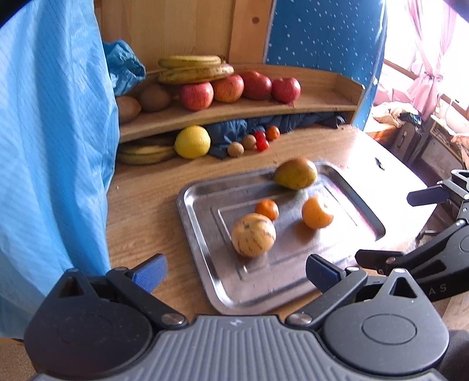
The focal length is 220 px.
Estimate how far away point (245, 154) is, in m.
0.409
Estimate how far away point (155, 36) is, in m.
0.304
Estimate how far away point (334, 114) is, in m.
0.539
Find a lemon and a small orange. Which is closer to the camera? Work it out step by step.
Lemon: pixel (193, 140), depth ≈ 35.1 cm
Small orange: pixel (266, 207), depth ≈ 29.0 cm
Compare the depths: 29.0 < 35.1
Answer: small orange
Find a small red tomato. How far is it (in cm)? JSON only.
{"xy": [263, 144], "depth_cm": 41.4}
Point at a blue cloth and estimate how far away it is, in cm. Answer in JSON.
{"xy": [126, 69], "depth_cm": 28.0}
